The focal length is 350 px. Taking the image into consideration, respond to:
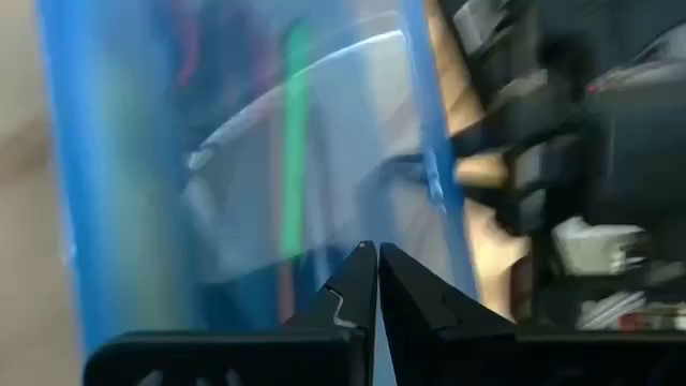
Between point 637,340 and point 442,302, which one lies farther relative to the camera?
point 442,302

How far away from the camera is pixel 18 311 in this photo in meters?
0.111

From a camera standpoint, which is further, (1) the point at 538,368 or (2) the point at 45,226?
(2) the point at 45,226

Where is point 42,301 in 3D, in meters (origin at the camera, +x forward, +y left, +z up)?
(0.115, 0.102, -0.035)

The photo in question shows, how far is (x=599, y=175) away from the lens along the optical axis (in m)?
0.133

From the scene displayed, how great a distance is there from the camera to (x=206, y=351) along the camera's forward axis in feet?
0.113

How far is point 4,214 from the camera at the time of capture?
4.45 inches

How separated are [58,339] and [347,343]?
0.431 feet

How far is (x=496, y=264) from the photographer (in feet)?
0.631

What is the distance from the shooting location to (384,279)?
89 mm

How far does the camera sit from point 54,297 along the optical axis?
0.117 metres

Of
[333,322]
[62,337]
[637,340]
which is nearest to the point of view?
[637,340]

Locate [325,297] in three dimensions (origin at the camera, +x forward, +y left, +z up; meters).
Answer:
(0.069, 0.004, -0.020)

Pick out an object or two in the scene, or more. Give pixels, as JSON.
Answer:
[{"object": "green pen", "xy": [292, 139]}, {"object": "blue lid", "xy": [247, 161]}]

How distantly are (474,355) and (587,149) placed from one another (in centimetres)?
12.8

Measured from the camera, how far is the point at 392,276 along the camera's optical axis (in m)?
0.082

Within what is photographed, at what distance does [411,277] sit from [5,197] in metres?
0.133

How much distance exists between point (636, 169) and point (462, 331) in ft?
0.412
